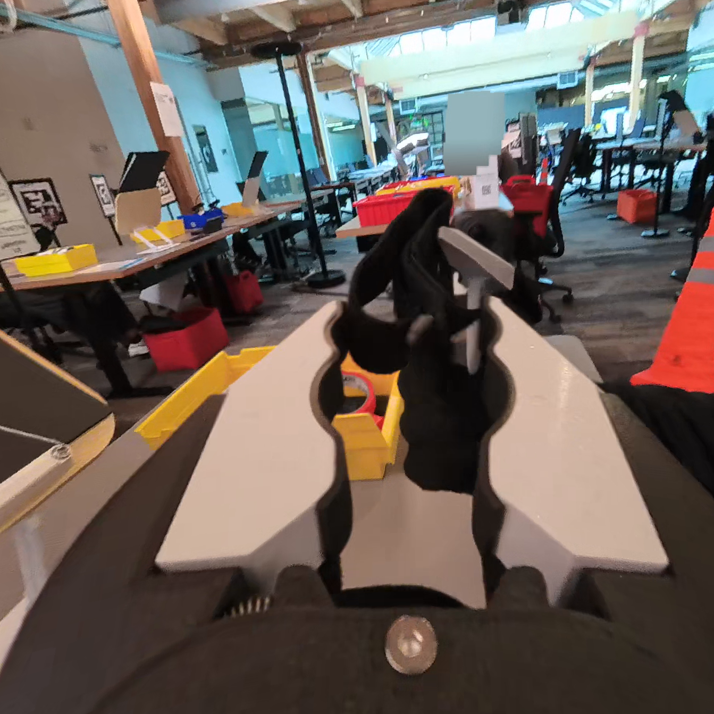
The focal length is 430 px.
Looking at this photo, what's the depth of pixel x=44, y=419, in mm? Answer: 395 millimetres.
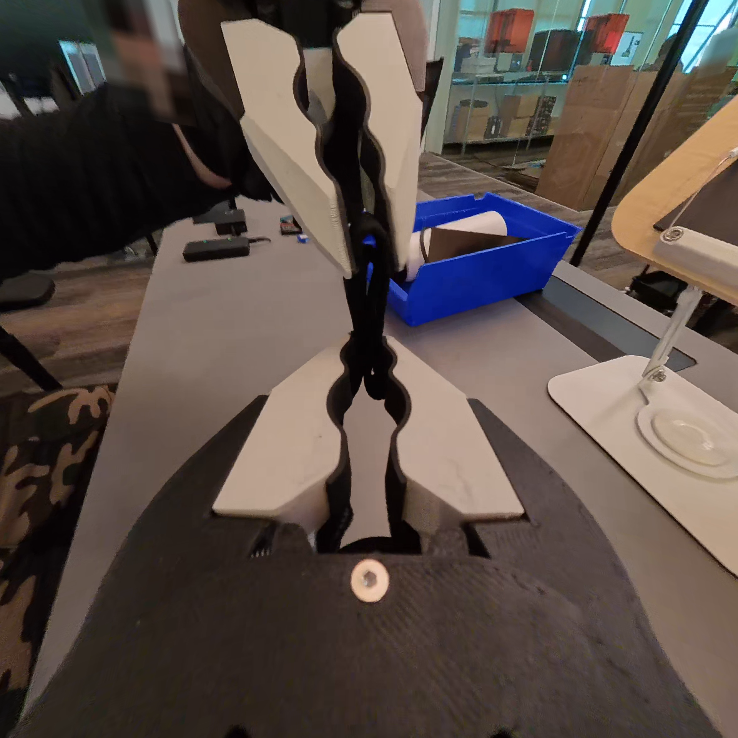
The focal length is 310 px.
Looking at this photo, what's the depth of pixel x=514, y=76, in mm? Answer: 4094 millimetres.
